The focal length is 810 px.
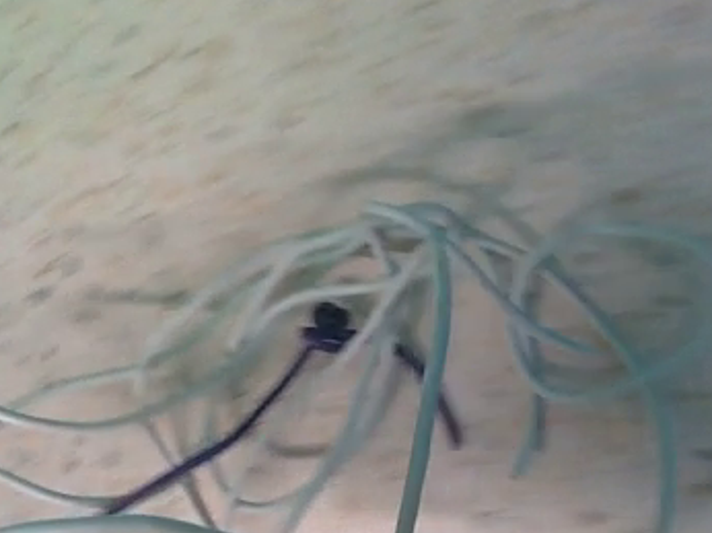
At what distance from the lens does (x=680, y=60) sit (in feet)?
0.403

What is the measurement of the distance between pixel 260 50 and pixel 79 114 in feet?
0.132

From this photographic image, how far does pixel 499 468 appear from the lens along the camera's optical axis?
0.431ft

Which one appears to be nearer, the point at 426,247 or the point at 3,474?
the point at 426,247

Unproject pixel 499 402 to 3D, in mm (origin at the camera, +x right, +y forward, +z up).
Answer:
(24, 131, -23)

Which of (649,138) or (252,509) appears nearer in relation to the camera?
(649,138)

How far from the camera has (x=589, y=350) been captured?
127 millimetres

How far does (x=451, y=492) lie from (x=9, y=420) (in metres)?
0.094

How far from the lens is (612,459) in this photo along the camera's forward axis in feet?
0.410

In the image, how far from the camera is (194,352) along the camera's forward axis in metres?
0.152

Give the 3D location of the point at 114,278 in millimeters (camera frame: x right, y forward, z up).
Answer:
(-47, 158, -3)

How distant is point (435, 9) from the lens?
0.136 metres

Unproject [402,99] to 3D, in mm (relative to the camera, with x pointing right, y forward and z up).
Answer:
(8, 138, 28)

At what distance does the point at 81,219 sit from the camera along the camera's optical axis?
0.161 metres

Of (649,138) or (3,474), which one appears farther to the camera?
(3,474)

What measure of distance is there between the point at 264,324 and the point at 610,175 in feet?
0.213

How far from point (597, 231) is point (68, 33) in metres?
0.108

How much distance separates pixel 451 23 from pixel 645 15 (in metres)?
0.030

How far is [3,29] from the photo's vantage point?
0.549 ft

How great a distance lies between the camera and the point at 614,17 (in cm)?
12.6

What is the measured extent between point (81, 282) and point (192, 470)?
0.141 feet
